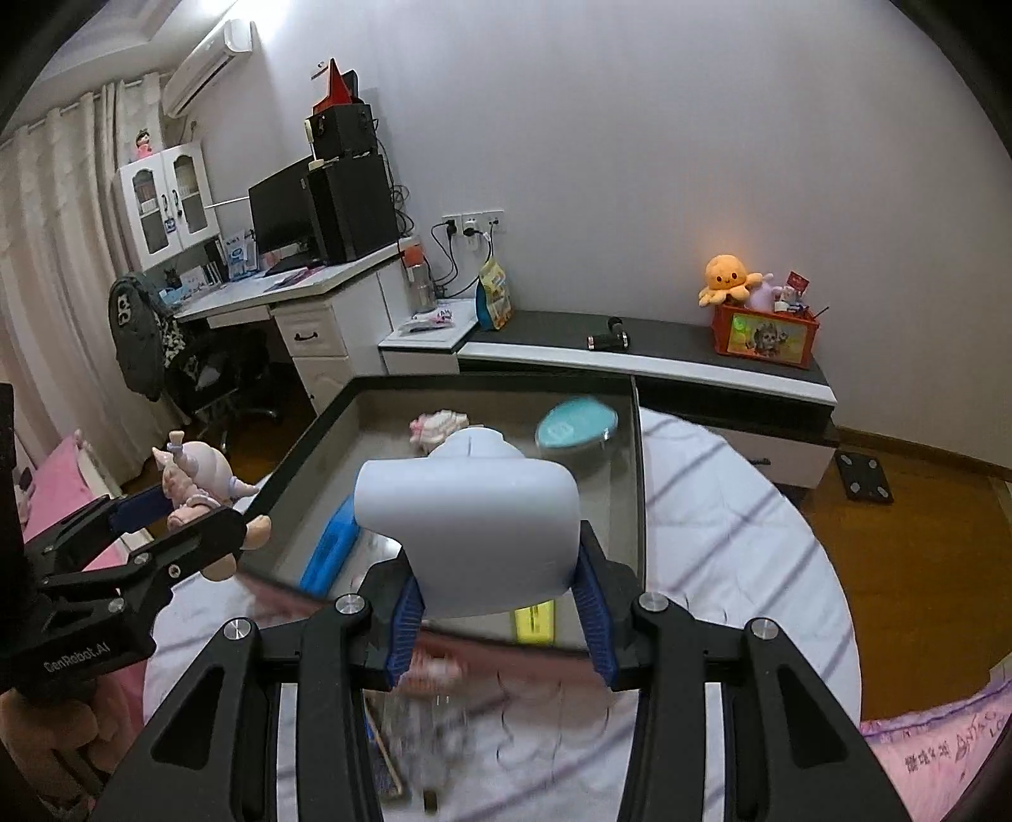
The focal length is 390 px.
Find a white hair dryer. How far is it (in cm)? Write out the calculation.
Location: (472, 532)
Edge pixels: (404, 548), (577, 491)
Size in pixels = √((577 - 404)² + (548 - 491)²) = 182 px
True size ≈ 4.6 cm
Depth = focal length × true size / size in pixels = 390 × 4.6 / 182 = 9.9 cm
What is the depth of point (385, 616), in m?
0.075
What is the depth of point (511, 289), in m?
1.379
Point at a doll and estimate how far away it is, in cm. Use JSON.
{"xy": [197, 487], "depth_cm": 13.1}
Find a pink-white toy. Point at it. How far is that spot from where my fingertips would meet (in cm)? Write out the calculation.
Where the fingertips would meet: at (501, 541), depth ≈ 12.9 cm
Pink-white toy: at (437, 427), depth ≈ 33.9 cm
Ahead = object depth - fingertip depth = 33.9 - 12.9 = 21.0 cm
Right of the fingertips ≈ -5.4 cm
Down from the fingertips ≈ -4.2 cm
Total distance = √(ahead² + right² + down²) = √(21.0² + (-5.4)² + (-4.2)²) = 22.1 cm
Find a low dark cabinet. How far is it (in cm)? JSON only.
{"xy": [665, 348], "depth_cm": 106.2}
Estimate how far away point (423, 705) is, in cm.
17.4
